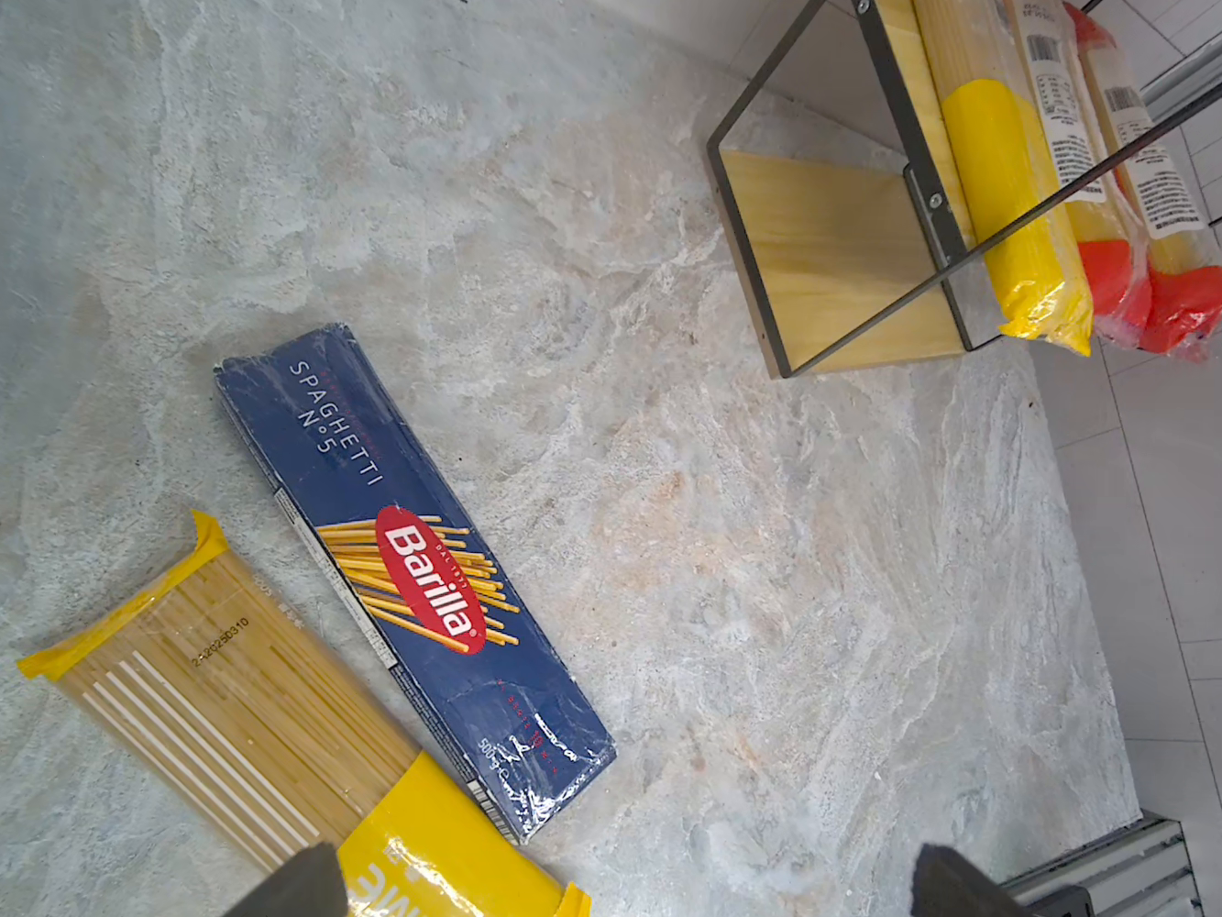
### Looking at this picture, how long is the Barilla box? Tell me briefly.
At its longest, the Barilla box measures roughly 26 cm.

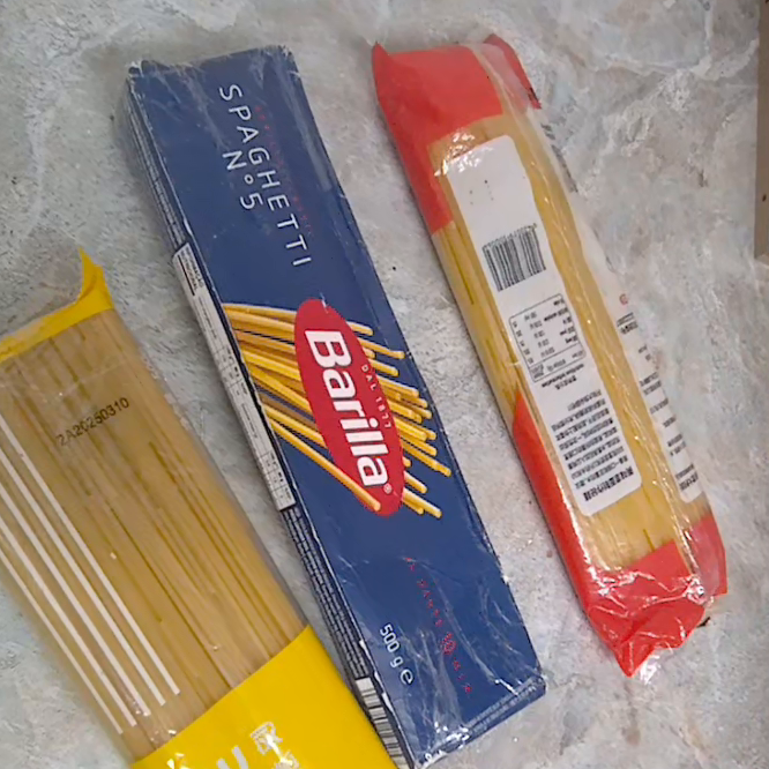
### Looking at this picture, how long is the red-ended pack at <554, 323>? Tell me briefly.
At its longest, the red-ended pack at <554, 323> measures roughly 29 cm.

